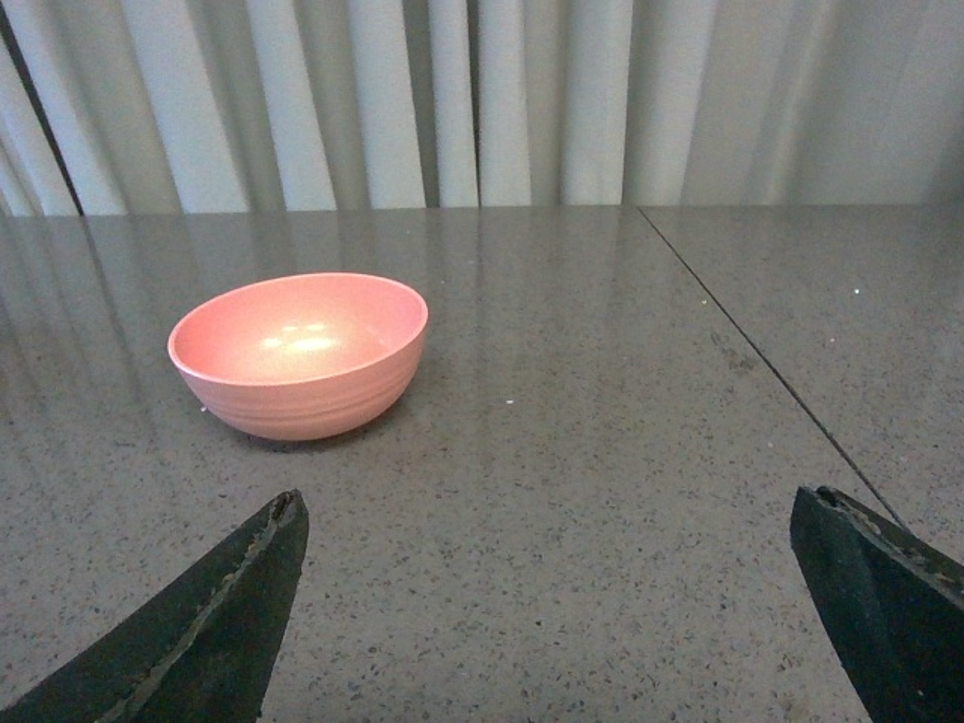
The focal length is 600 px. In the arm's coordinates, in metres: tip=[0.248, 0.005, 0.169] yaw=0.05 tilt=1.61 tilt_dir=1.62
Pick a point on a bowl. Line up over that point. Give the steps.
Bowl: pixel (298, 354)
Spot straight below the gripper: below the image
Error right in the image: about -0.133 m
Error up in the image: about 0.269 m
Image right, in the arm's axes = (cos(yaw), sin(yaw)) = (cos(0.05), sin(0.05)) = (0.999, 0.050)
Image up, in the arm's axes = (-sin(yaw), cos(yaw)) = (-0.050, 0.999)
Move = error right * image right + error up * image up = -0.133 * (0.999, 0.050) + 0.269 * (-0.050, 0.999) = (-0.146, 0.262) m
Target = tip + move = (0.248, 0.005) + (-0.146, 0.262) = (0.102, 0.267) m
Distance to move = sqrt((-0.146)^2 + 0.262^2) = 0.300 m
Lined up before moving (within 0.02 m)? 0.300 >= 0.02, so no
